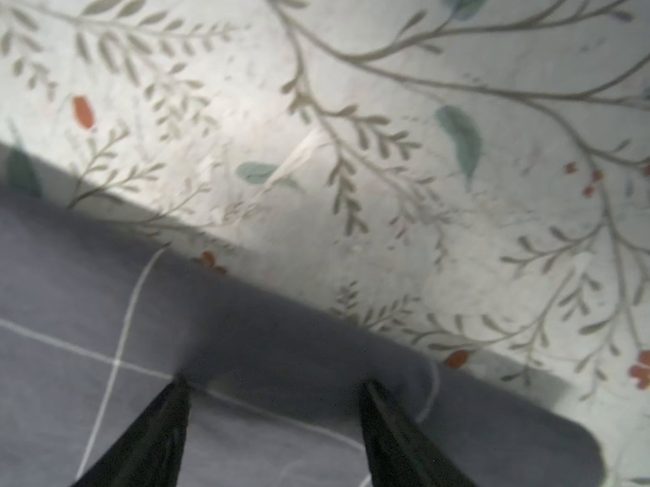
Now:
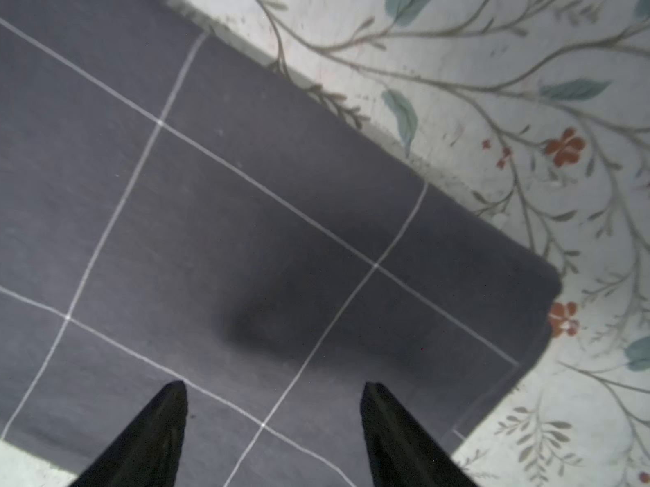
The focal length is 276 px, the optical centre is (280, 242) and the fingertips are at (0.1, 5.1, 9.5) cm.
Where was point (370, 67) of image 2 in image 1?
[420, 78]
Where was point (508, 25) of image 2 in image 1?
[607, 8]
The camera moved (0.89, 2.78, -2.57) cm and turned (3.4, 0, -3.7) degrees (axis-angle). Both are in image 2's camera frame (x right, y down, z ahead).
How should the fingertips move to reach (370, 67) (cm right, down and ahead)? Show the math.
Match in image 1: (420, 78)
Lens distortion: small
With the camera's turn undone = (420, 78) rotated by (-3.4, 0, 3.7) degrees = (425, 108)
Shift in x = 425 - 370 = 55 px
Pixels from centre = 425 - 280 = 145 px
Depth = (focal length × move right - pixels from centre × move ahead) / shift = (276 × 0.89 - 145 × (-2.57)) / 55 = (245.64 - (-372.65)) / 55 = 618.29 / 55 = 11.2 cm
Right of the camera ≈ 3.7 cm
Down from the camera ≈ -6.6 cm
From the fingertips = (right, down, depth) - fingertips = (3.7, -6.6, 11.2) - (0.1, 5.1, 9.5) = (3.6, -11.7, 1.7) cm
If I closed now, would that point be between the fingertips? no
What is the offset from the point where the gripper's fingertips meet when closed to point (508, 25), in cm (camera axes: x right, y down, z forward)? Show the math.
Match in image 1: (607, 8)
Lens distortion: small
With the camera's turn undone = (607, 8) rotated by (-3.4, 0, 3.7) degrees = (606, 55)
Shift in x = 606 - 508 = 98 px
Pixels from centre = 606 - 280 = 326 px
Depth = (focal length × move right - pixels from centre × move ahead) / shift = (276 × 0.89 - 326 × (-2.57)) / 98 = (245.64 - (-837.82)) / 98 = 1083.46 / 98 = 11.1 cm
Right of the camera ≈ 9.3 cm
Down from the camera ≈ -8.2 cm
From the fingertips = (right, down, depth) - fingertips = (9.3, -8.2, 11.1) - (0.1, 5.1, 9.5) = (9.2, -13.3, 1.6) cm
If I closed now, would that point be between the fingertips? no
